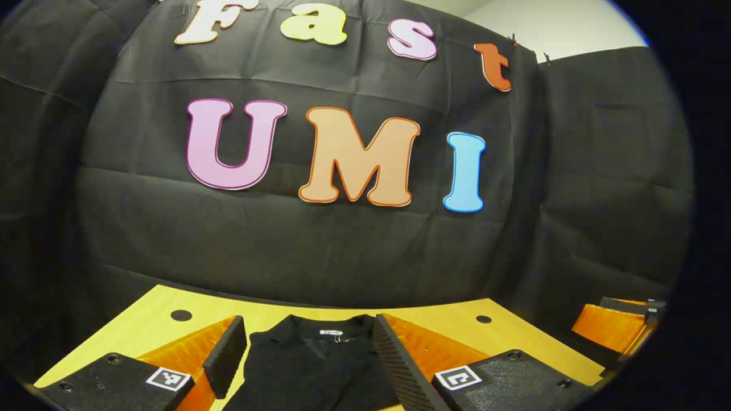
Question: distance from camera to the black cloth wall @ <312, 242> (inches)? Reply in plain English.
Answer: About 26.8 inches from the camera.

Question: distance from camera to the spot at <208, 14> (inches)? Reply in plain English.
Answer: About 22.3 inches from the camera.

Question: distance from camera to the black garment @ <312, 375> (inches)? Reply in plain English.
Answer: About 13.9 inches from the camera.

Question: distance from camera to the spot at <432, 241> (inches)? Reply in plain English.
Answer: About 30.1 inches from the camera.

